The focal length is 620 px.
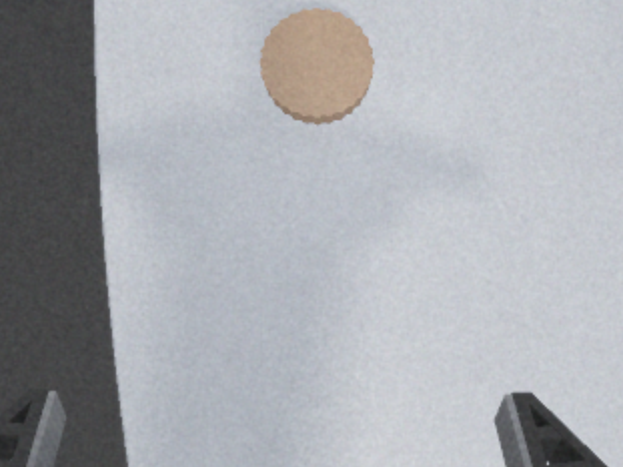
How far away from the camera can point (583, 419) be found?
0.982ft

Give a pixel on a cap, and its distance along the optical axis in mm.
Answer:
(317, 65), 279 mm

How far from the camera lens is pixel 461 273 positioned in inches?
11.80

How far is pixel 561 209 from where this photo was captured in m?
0.298

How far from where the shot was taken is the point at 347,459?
0.302 meters

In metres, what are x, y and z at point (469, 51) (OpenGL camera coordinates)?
(0.081, 0.092, -0.298)

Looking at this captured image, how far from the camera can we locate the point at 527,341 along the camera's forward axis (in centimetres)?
29.9

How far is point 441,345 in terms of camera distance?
0.300 meters

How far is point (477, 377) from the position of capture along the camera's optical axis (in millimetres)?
300

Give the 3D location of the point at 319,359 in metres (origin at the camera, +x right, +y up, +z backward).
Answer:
(0.004, -0.062, -0.302)

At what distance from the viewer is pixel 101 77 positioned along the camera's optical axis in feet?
0.993
